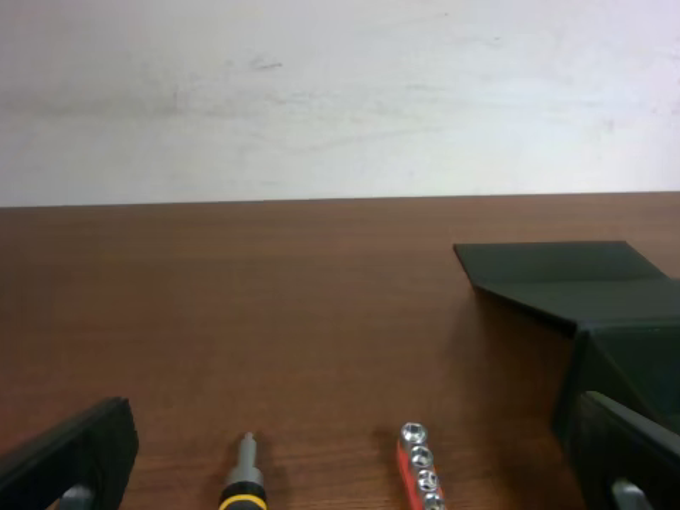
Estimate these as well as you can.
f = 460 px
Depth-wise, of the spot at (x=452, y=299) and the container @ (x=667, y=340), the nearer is the container @ (x=667, y=340).
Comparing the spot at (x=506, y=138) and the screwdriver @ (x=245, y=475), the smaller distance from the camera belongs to the screwdriver @ (x=245, y=475).
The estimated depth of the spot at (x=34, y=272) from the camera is forty-nine centimetres.
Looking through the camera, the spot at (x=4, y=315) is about forty-three centimetres away.
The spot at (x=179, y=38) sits fifty-five centimetres from the camera.
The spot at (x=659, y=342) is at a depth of twenty-seven centimetres.
